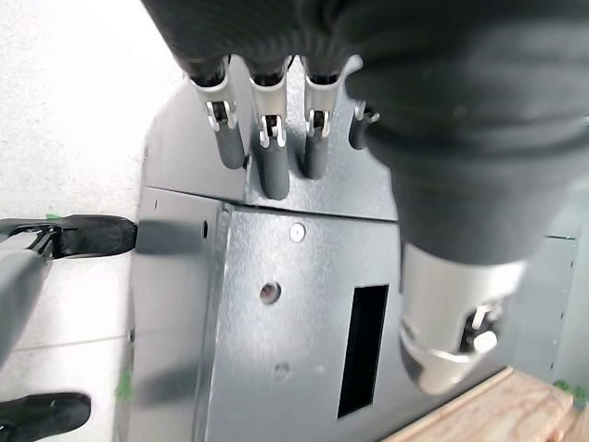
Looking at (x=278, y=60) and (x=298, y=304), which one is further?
(x=298, y=304)

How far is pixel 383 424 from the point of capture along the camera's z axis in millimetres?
247

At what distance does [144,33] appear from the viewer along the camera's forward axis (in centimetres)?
50.9

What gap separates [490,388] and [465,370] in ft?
1.252

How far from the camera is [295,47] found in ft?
0.245

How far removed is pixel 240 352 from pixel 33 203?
47.2 centimetres

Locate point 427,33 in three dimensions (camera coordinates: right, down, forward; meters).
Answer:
(0.020, -0.028, 0.046)

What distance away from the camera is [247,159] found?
0.544ft

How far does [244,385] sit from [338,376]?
76 millimetres

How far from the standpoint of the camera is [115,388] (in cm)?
50.8

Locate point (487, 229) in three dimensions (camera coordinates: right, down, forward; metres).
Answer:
(0.036, 0.002, 0.054)

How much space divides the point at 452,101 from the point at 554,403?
0.469 metres

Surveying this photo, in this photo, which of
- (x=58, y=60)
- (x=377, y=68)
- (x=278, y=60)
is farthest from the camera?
(x=58, y=60)

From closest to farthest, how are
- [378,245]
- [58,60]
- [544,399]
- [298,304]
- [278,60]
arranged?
[278,60] → [298,304] → [378,245] → [544,399] → [58,60]

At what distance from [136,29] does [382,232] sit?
1.760 ft

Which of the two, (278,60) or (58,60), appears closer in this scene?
(278,60)

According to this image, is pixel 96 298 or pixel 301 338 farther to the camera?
pixel 96 298

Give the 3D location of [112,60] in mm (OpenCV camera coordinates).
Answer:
(-292, -257, 492)

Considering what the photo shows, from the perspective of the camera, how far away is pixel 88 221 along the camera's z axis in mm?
463

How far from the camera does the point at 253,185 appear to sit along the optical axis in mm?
166

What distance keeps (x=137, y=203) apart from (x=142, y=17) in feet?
1.009

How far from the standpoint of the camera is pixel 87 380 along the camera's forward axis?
0.488 meters

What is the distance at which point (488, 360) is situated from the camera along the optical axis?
14.71 inches
